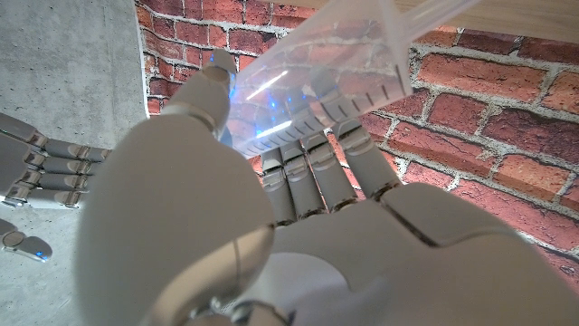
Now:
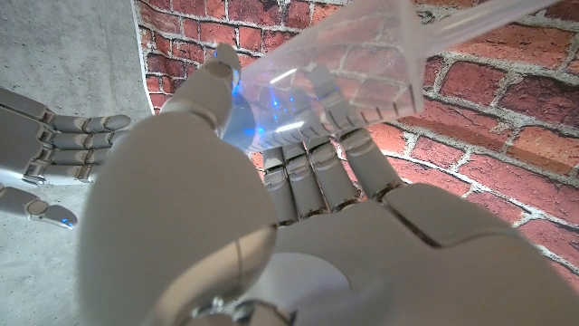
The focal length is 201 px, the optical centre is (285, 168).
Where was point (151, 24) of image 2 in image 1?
[155, 51]
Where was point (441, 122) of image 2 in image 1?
[430, 149]
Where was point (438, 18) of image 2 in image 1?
[422, 54]
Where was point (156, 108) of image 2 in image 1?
hidden
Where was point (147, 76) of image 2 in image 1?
[149, 99]
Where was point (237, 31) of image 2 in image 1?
[237, 59]
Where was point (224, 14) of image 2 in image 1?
[225, 43]
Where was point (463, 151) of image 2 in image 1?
[452, 177]
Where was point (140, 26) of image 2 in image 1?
[145, 53]
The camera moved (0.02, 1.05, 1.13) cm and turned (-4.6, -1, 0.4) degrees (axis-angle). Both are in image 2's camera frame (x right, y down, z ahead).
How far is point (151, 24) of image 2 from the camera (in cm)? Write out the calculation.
In image 1: (155, 51)
Lens distortion: small, but non-square pixels can throw off triangulation
Depth by eye ~ 72.9 cm
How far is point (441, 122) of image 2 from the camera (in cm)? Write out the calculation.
In image 1: (430, 149)
Lens distortion: small
Corrected for the turn = (430, 149) rotated by (4.6, 1, -0.4) degrees = (437, 131)
Disparity in y = 131 - 122 = 9 px, too small to triangulate
Depth by eye ~ 40.1 cm
